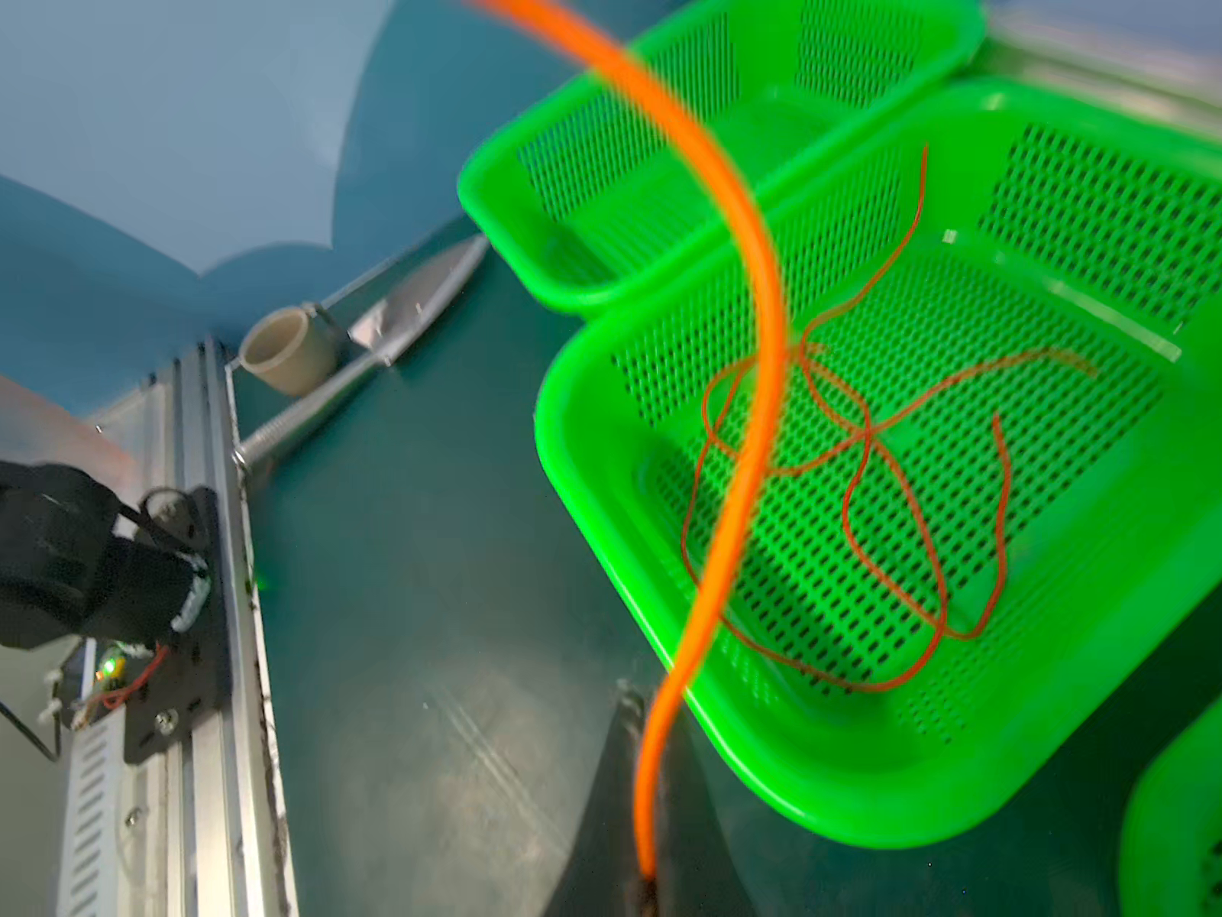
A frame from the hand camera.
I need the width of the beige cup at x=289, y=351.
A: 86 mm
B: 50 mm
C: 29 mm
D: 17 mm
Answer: A
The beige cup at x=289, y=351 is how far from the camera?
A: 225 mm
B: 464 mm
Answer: B
